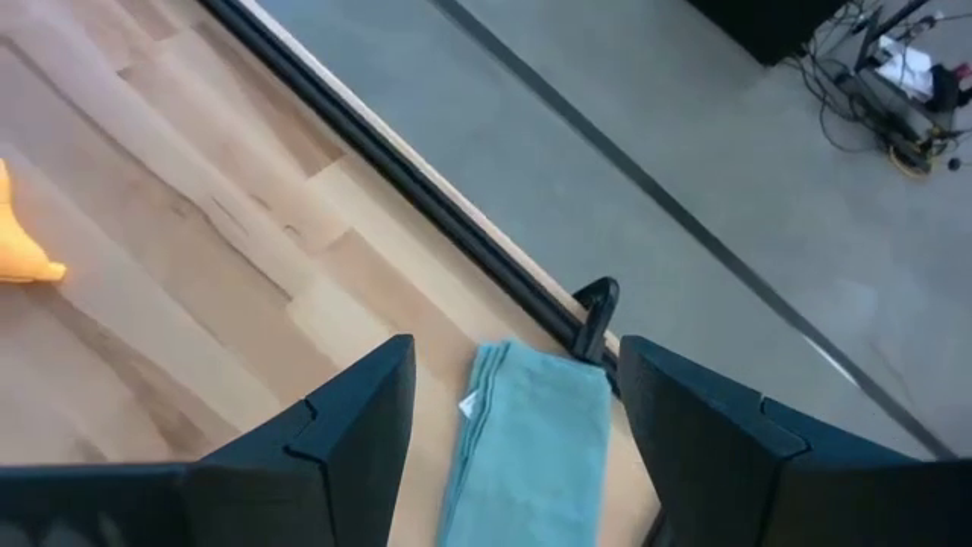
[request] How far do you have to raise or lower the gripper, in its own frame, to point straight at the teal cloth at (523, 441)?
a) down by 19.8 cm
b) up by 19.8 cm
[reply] a) down by 19.8 cm
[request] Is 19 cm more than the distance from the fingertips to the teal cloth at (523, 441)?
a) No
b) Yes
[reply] a) No
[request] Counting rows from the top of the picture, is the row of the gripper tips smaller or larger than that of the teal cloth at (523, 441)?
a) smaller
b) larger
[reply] a) smaller
